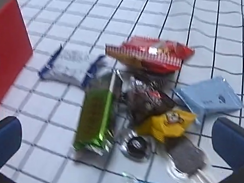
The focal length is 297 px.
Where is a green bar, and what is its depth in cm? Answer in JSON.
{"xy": [96, 115], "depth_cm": 32.8}
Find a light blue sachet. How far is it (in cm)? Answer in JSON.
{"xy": [208, 95], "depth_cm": 35.5}
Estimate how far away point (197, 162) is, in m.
0.30
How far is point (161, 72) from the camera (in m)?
0.37
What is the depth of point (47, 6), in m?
0.56
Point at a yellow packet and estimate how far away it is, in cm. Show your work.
Location: (167, 122)
Edge pixels: (163, 113), (171, 139)
Apparent span = sqrt((171 - 163)^2 + (139 - 113)^2) = 27 px
Physical span ≈ 3.0 cm
Distance = focal length * physical span / apparent span = 297 * 3.0 / 27 = 33.0 cm
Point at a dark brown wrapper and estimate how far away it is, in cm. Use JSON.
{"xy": [149, 100], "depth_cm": 32.0}
